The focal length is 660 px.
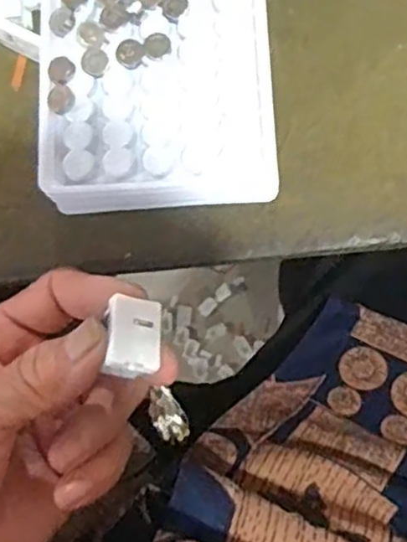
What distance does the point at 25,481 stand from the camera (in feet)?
0.885

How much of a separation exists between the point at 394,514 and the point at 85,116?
25.6 centimetres

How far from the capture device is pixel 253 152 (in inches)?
10.51

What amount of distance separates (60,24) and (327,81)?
0.391 ft

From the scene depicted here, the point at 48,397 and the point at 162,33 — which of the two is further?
the point at 162,33

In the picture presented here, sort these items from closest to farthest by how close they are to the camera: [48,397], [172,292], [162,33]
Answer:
[48,397]
[162,33]
[172,292]

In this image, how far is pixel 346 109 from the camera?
0.287 meters

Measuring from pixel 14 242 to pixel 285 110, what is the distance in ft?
0.428

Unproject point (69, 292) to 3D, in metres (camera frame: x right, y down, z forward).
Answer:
(-0.052, 0.007, 0.268)

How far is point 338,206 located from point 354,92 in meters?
0.054

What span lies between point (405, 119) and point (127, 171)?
12.6cm

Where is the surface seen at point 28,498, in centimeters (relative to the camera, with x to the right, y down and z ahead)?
(-6.5, 8.4, 27.0)

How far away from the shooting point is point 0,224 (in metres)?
0.291

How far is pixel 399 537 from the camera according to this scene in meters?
0.343

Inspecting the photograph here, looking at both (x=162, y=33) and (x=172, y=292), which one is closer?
(x=162, y=33)

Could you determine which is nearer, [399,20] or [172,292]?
[399,20]

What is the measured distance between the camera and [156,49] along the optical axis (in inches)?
10.36

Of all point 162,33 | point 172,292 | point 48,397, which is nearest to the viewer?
point 48,397

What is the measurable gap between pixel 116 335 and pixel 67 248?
0.063 meters

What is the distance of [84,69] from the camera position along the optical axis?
26.8 cm

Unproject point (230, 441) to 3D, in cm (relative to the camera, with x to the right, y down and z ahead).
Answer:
(1.5, 8.9, 36.8)

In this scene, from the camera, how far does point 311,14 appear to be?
29.1cm

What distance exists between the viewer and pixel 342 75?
0.289 metres
